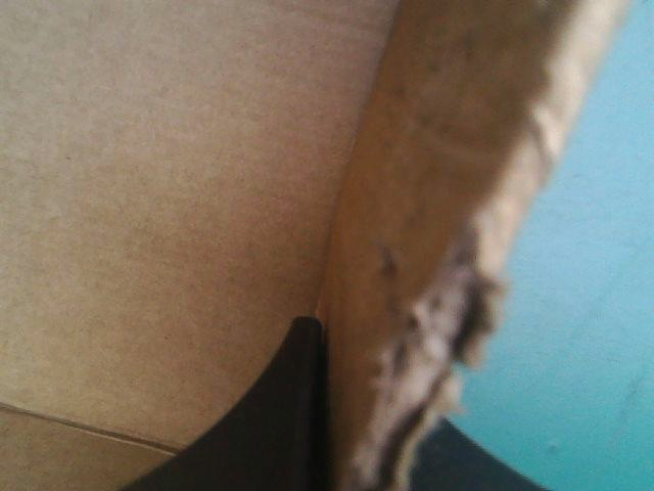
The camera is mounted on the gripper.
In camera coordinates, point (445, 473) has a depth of 2.5 in.
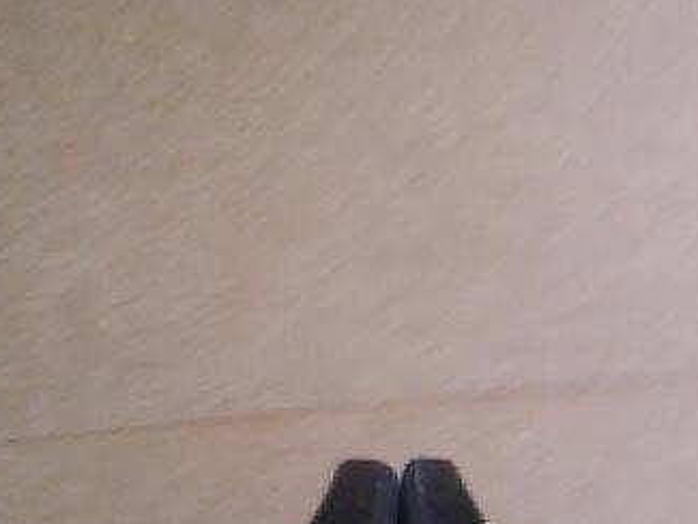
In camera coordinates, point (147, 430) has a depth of 13.0 in.
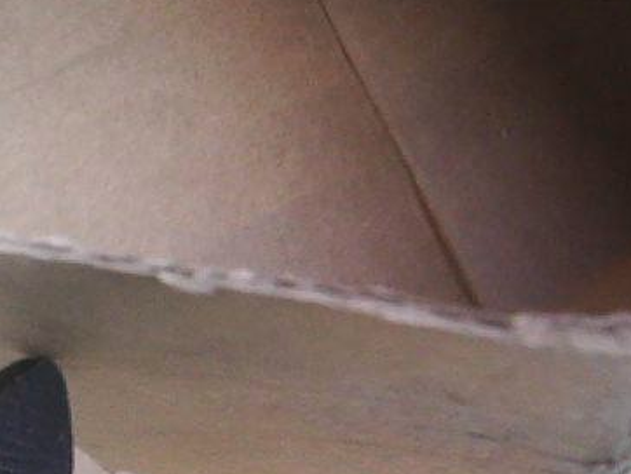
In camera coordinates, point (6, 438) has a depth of 4.2 in.
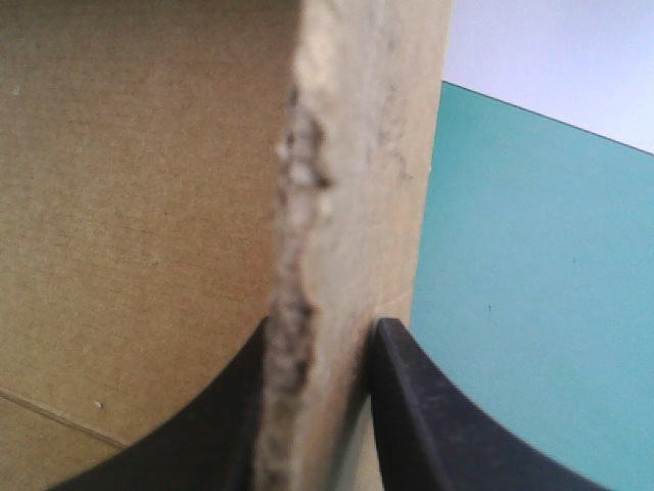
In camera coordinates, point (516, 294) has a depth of 17.3 in.
